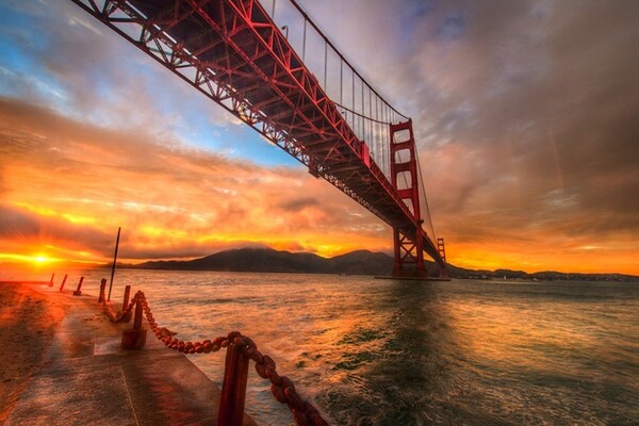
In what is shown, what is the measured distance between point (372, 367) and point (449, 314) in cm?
1070

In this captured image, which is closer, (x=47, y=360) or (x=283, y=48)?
(x=47, y=360)

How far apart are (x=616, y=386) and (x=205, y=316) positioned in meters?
13.7

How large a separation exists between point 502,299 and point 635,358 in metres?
22.5

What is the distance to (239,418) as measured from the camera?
2.23 metres

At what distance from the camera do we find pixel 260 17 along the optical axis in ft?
36.3

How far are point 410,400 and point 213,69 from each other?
14180 mm

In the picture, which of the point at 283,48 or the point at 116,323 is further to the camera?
the point at 283,48

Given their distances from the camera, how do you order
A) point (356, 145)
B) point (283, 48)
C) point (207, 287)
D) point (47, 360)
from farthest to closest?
point (207, 287), point (356, 145), point (283, 48), point (47, 360)

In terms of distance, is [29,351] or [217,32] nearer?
[29,351]

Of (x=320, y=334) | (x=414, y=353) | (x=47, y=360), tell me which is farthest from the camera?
(x=320, y=334)

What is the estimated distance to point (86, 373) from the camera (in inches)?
151

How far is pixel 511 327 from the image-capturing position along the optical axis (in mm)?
12062

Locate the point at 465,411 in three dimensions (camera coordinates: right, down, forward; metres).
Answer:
(2.32, 3.14, 4.32)

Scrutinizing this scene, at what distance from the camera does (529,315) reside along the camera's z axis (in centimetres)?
1659

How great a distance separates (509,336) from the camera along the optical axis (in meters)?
10.1

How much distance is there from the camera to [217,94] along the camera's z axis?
13.4m

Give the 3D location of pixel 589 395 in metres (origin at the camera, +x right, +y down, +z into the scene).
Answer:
(5.16, 3.49, 5.21)

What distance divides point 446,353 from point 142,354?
7307 mm

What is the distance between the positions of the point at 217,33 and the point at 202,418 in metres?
12.0

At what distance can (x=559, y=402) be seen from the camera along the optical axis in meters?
4.85

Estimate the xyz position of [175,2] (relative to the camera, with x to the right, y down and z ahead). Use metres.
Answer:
(-4.86, -7.09, 9.19)

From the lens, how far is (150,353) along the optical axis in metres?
4.86
